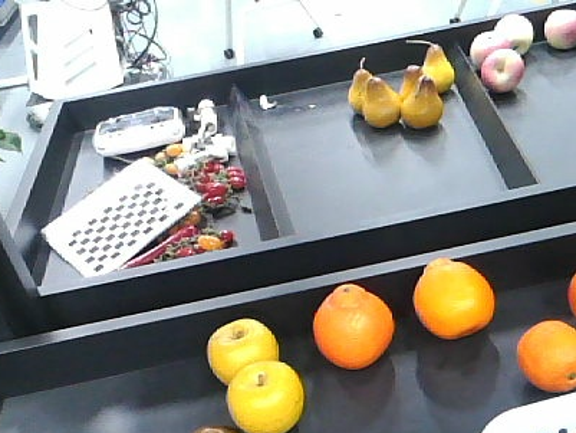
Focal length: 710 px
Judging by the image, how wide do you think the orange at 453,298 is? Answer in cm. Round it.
~9 cm
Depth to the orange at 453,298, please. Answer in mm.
~788 mm
